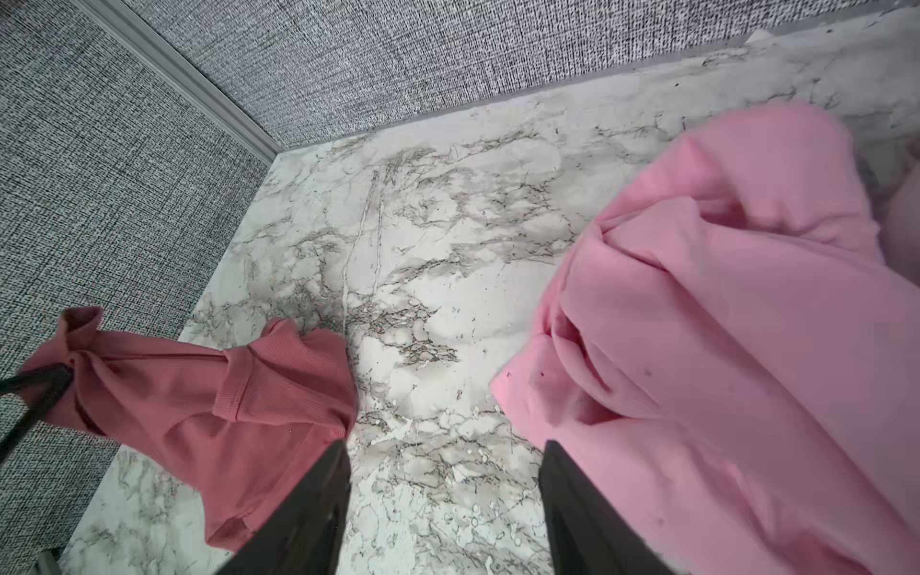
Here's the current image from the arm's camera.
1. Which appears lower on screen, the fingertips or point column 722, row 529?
point column 722, row 529
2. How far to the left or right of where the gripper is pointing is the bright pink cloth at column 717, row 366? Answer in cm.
11.7cm right
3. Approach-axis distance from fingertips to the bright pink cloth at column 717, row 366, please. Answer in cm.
roughly 4.4cm
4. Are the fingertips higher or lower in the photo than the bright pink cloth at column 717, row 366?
lower
